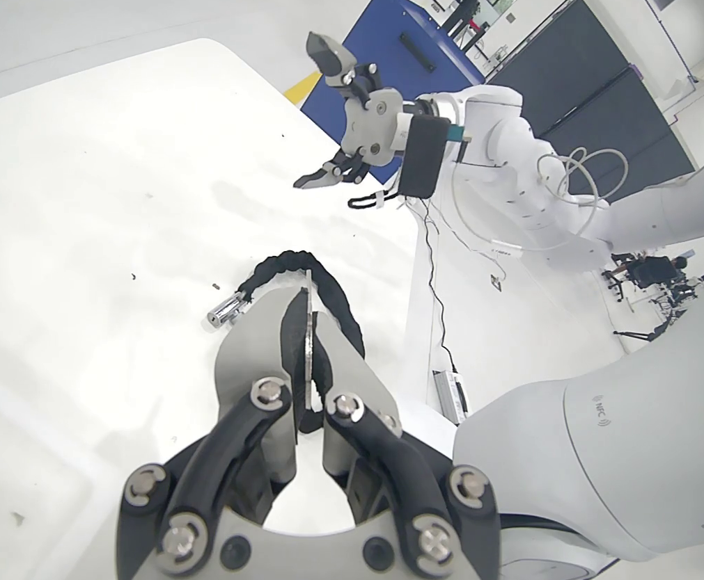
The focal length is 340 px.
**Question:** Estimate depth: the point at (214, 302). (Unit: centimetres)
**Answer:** 36

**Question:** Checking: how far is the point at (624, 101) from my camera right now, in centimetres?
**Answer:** 318

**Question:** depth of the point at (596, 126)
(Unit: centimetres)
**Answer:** 335

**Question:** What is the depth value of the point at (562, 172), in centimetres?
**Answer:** 43

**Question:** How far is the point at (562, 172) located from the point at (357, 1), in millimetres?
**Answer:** 5013

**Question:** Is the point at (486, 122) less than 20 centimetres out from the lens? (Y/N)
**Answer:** N

